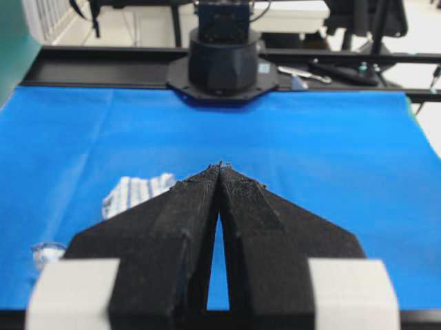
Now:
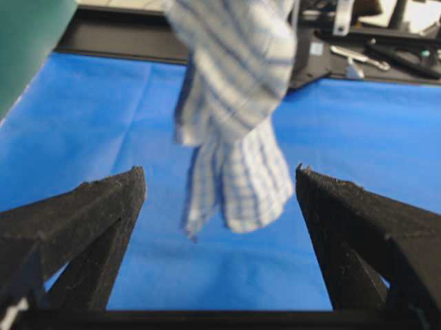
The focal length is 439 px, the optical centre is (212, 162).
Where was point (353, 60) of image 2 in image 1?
[298, 76]
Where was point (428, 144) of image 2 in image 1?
[368, 139]
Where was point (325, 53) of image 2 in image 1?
[272, 72]
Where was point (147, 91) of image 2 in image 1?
[110, 113]
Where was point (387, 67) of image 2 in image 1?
[329, 80]
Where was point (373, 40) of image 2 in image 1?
[316, 60]
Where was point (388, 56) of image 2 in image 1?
[329, 71]
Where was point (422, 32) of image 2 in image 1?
[358, 50]
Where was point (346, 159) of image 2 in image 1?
[296, 156]
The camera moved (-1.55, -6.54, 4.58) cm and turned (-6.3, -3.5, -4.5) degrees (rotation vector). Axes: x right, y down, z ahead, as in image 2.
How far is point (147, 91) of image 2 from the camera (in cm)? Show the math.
Match in image 1: (110, 113)
Lens distortion: small
Corrected for the turn = (110, 113) rotated by (6.3, 3.5, 4.5) degrees = (142, 57)
Shift in y = 57 - 91 = -34 px
Pixels from centre = 57 - 162 = -105 px
Depth = (focal length × move down - pixels from centre × move ahead) / shift = (439 × (-6.54) - (-105) × 4.58) / (-34) = (-2871.06 - (-480.9)) / (-34) = -2390.16 / (-34) = 70.3 cm
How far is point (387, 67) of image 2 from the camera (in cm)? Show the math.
Match in image 1: (329, 80)
Lens distortion: small
Corrected for the turn = (329, 80) rotated by (6.3, 3.5, 4.5) degrees = (370, 38)
Shift in y = 38 - 67 = -29 px
Pixels from centre = 38 - 162 = -124 px
Depth = (focal length × move down - pixels from centre × move ahead) / shift = (439 × (-6.54) - (-124) × 4.58) / (-29) = (-2871.06 - (-567.92)) / (-29) = -2303.14 / (-29) = 79.4 cm
